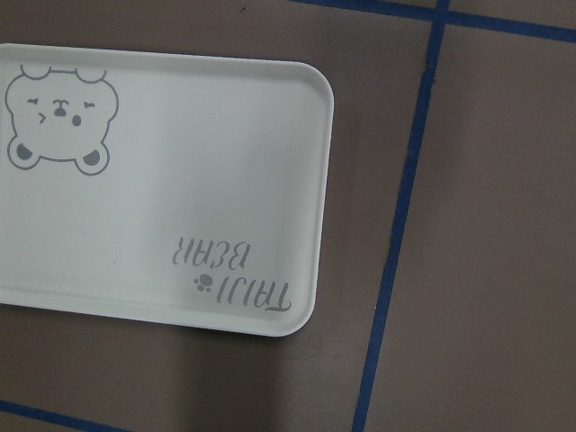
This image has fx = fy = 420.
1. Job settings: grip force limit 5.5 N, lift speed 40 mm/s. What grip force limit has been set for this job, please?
5.5 N
2. depth from camera for the surface at x=556, y=253
Give it in mm.
332 millimetres, roughly.
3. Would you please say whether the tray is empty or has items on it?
Empty, in the part that's visible
4. Quick sanity check: the tray at x=180, y=180 more than 800 millimetres out from the camera? True or false?
false
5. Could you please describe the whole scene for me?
A white tray with rounded corners lies on a brownish surface crossed by dark blue lines. The tray has a grey cartoon bear drawing and the words "TAIJI BEAR" with a paw print, all appearing upside down. Part of the tray extends past the left edge of the photo.
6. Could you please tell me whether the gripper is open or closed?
No gripper is visible in the photo, so I can't tell whether it is open or closed.
